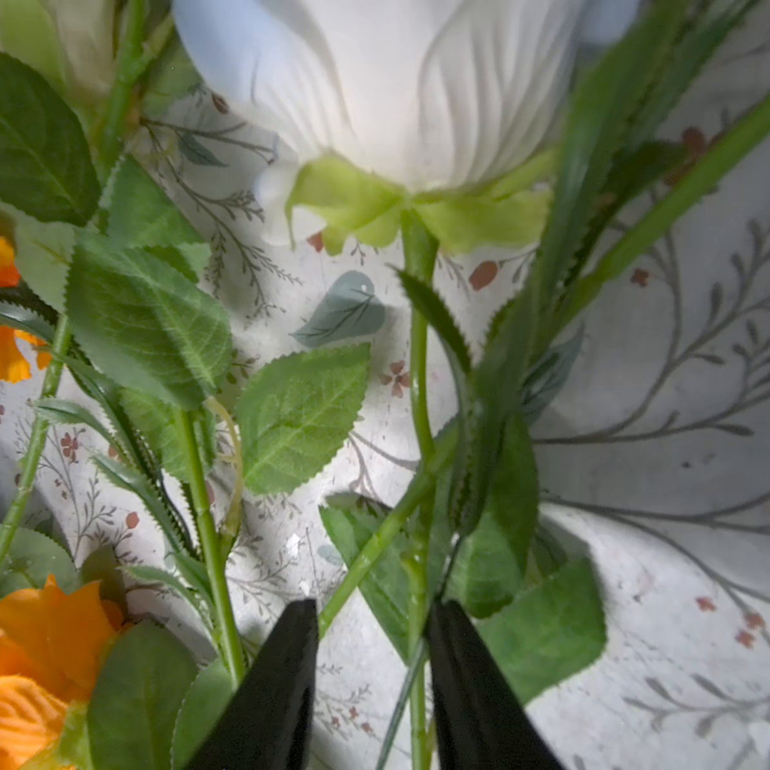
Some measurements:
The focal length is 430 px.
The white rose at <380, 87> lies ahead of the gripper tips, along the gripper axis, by 2.2cm.
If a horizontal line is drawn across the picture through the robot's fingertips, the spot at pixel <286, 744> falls below it.
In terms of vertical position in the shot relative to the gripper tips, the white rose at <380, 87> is further up.
